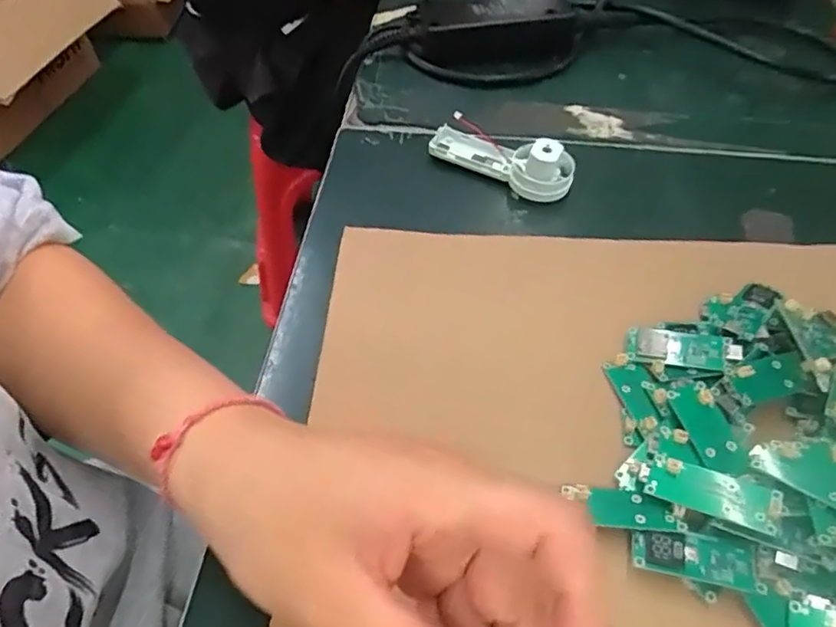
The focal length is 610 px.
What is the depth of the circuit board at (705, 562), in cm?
23.6
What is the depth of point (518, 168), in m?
0.37
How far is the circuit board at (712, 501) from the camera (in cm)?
24.4
